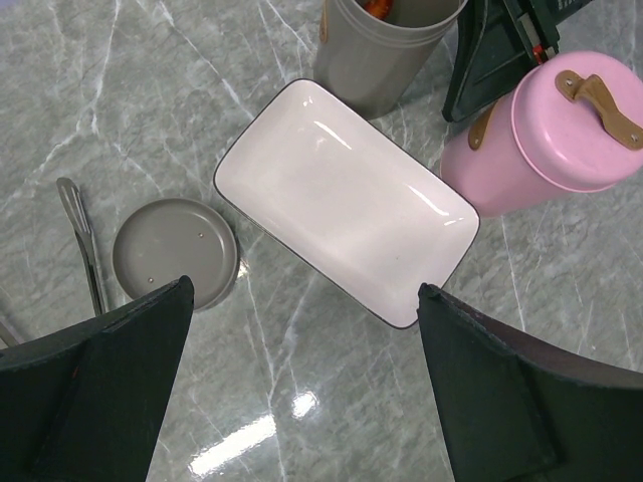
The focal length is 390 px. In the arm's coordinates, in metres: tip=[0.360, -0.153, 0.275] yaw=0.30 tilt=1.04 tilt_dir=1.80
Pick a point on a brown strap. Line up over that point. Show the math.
Brown strap: pixel (577, 87)
Where the gripper would land: (282, 298)
Gap right in the image ≈ 0.200 m
Gap up in the image ≈ 0.150 m
Image right, in the arm's axes = (cos(yaw), sin(yaw)) = (cos(0.30), sin(0.30)) = (0.955, 0.296)
Image up, in the arm's axes = (-sin(yaw), cos(yaw)) = (-0.296, 0.955)
Move = gap right · image right + gap up · image up = 0.200 · (0.955, 0.296) + 0.150 · (-0.296, 0.955) = (0.147, 0.202) m
New position = tip + move = (0.360, -0.153) + (0.147, 0.202) = (0.507, 0.049) m
Distance to move = √(0.147² + 0.202²) = 0.250 m
Lined up to begin with (within 0.02 m)? 0.250 ≥ 0.02, so no
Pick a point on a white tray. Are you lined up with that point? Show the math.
White tray: pixel (311, 171)
Where the gripper would land: (282, 298)
Gap right in the image ≈ 0.026 m
Gap up in the image ≈ 0.131 m
Image right, in the arm's axes = (cos(yaw), sin(yaw)) = (cos(0.30), sin(0.30)) = (0.955, 0.296)
Image up, in the arm's axes = (-sin(yaw), cos(yaw)) = (-0.296, 0.955)
Move = gap right · image right + gap up · image up = 0.026 · (0.955, 0.296) + 0.131 · (-0.296, 0.955) = (-0.014, 0.133) m
New position = tip + move = (0.360, -0.153) + (-0.014, 0.133) = (0.346, -0.020) m
Distance to move = √((-0.014)² + 0.133²) = 0.134 m
Lined up (within 0.02 m)? 0.134 ≥ 0.02, so no
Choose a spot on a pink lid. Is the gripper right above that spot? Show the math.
Pink lid: pixel (566, 145)
Where the gripper would land: (282, 298)
Gap right in the image ≈ 0.193 m
Gap up in the image ≈ 0.109 m
Image right, in the arm's axes = (cos(yaw), sin(yaw)) = (cos(0.30), sin(0.30)) = (0.955, 0.296)
Image up, in the arm's axes = (-sin(yaw), cos(yaw)) = (-0.296, 0.955)
Move = gap right · image right + gap up · image up = 0.193 · (0.955, 0.296) + 0.109 · (-0.296, 0.955) = (0.152, 0.161) m
New position = tip + move = (0.360, -0.153) + (0.152, 0.161) = (0.512, 0.008) m
Distance to move = √(0.152² + 0.161²) = 0.221 m
Lined up (within 0.02 m)? 0.221 ≥ 0.02, so no
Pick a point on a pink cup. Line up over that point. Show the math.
Pink cup: pixel (546, 148)
Where the gripper would land: (282, 298)
Gap right in the image ≈ 0.181 m
Gap up in the image ≈ 0.108 m
Image right, in the arm's axes = (cos(yaw), sin(yaw)) = (cos(0.30), sin(0.30)) = (0.955, 0.296)
Image up, in the arm's axes = (-sin(yaw), cos(yaw)) = (-0.296, 0.955)
Move = gap right · image right + gap up · image up = 0.181 · (0.955, 0.296) + 0.108 · (-0.296, 0.955) = (0.141, 0.157) m
New position = tip + move = (0.360, -0.153) + (0.141, 0.157) = (0.501, 0.004) m
Distance to move = √(0.141² + 0.157²) = 0.211 m
Lined up to begin with (within 0.02 m)? 0.211 ≥ 0.02, so no
